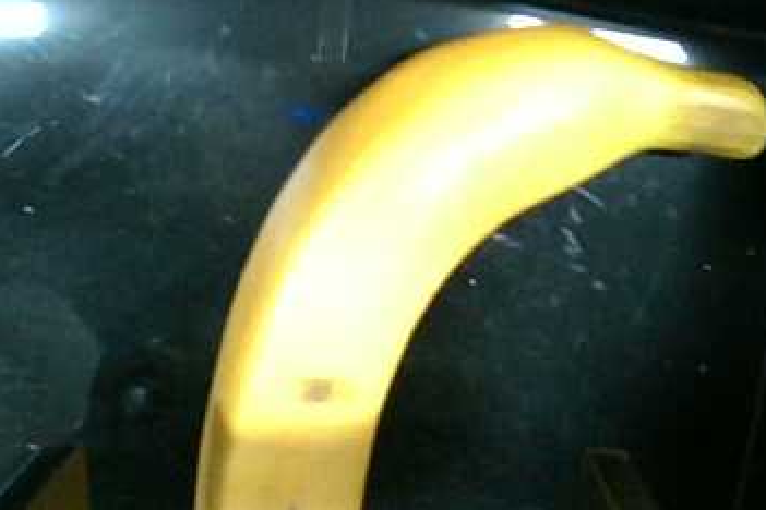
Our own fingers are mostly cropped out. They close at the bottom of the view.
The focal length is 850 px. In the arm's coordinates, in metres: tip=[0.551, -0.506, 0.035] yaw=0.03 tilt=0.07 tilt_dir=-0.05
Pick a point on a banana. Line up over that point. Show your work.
Banana: pixel (339, 367)
Going straight down, the gripper lands at: (333, 496)
Error right in the image ≈ 0.002 m
Error up in the image ≈ 0.027 m
Image right, in the arm's axes = (cos(yaw), sin(yaw)) = (cos(0.03), sin(0.03)) = (1.000, 0.030)
Image up, in the arm's axes = (-sin(yaw), cos(yaw)) = (-0.030, 1.000)
Move = error right × image right + error up × image up = 0.002 × (1.000, 0.030) + 0.027 × (-0.030, 1.000) = (0.001, 0.027) m
New position = tip + move = (0.551, -0.506) + (0.001, 0.027) = (0.552, -0.479) m
Distance to move = √(0.001² + 0.027²) = 0.027 m
Lined up to begin with (within 0.02 m)? 0.027 ≥ 0.02, so no
